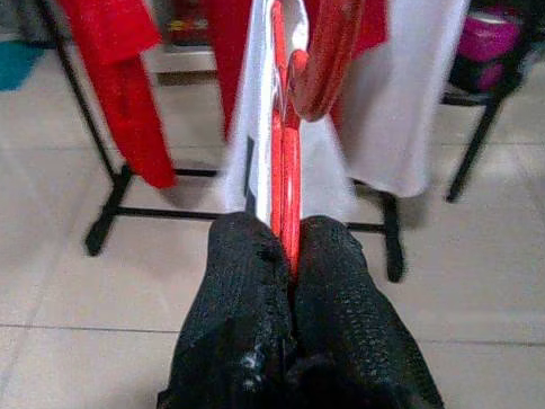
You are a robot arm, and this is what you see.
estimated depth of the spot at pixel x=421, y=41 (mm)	654
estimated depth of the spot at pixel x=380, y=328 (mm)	62
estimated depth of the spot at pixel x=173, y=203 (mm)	1071
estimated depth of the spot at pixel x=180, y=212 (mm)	1036
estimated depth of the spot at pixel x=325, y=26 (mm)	65
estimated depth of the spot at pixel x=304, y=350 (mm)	66
